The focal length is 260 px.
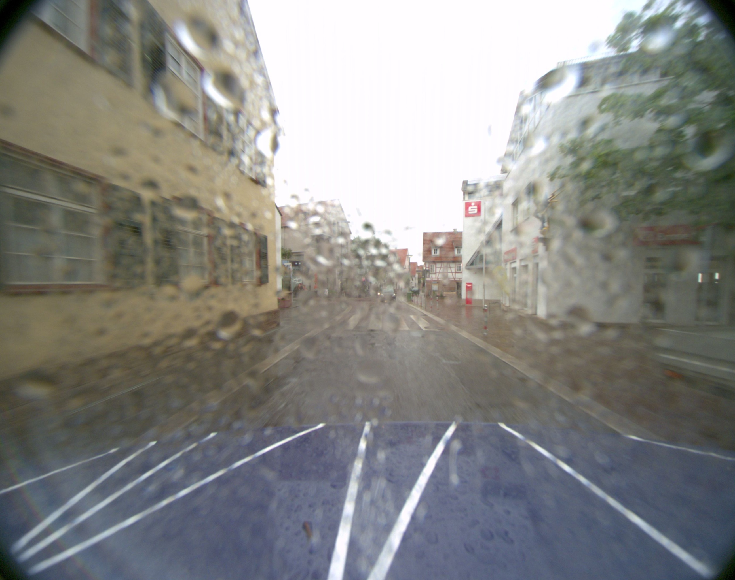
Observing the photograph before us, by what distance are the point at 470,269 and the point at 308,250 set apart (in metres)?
26.4

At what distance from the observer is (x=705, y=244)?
6304 mm

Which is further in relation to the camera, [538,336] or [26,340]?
[538,336]

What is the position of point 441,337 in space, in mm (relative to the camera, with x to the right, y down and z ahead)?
(2261, 1372, 8017)

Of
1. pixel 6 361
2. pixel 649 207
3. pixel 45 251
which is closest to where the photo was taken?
pixel 6 361

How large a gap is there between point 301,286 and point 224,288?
3329 centimetres

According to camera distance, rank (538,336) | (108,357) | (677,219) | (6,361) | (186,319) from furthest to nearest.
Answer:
(538,336) → (677,219) → (186,319) → (108,357) → (6,361)

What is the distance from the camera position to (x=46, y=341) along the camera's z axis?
3.00 metres

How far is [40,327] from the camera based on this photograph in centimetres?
296

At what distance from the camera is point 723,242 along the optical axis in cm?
694

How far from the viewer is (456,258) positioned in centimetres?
3878

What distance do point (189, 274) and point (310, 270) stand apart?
32.7 m

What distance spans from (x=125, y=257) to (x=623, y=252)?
1362cm

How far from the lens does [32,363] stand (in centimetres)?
287

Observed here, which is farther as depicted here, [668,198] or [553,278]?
[553,278]

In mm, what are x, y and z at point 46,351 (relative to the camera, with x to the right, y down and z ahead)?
(-3742, 674, 2999)

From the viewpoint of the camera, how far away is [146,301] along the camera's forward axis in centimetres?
425

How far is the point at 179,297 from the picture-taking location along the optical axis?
4886mm

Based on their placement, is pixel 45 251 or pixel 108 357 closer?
pixel 45 251

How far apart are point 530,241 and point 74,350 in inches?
575

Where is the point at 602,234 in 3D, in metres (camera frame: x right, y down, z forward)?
(8.33, -2.06, 9.19)

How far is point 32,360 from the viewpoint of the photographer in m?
2.88

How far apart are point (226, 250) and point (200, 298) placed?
1506mm
